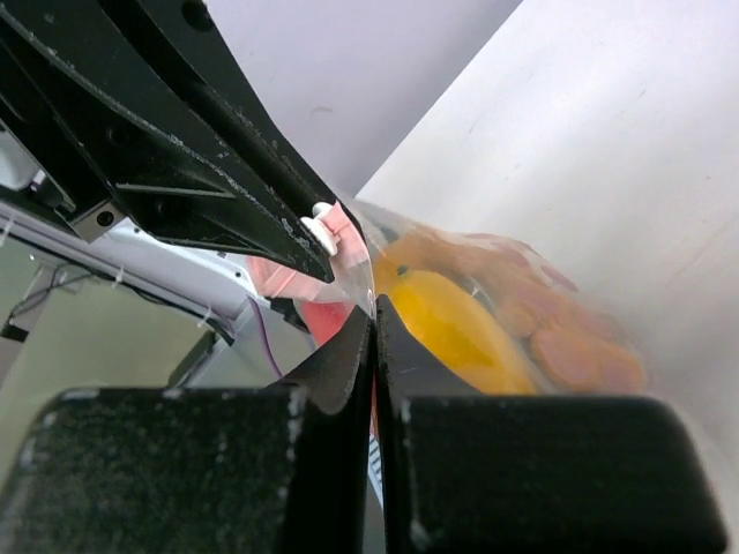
**please estimate depth for point <648, 227>
(Unit: cm) No need to be exact. Number only.**
39

**please estimate depth for point <523, 240>
(Unit: cm) No need to be exact. Number only.**
47

**please estimate depth for point <45, 167>
(Unit: cm) No need to be exact. Number only.**
16

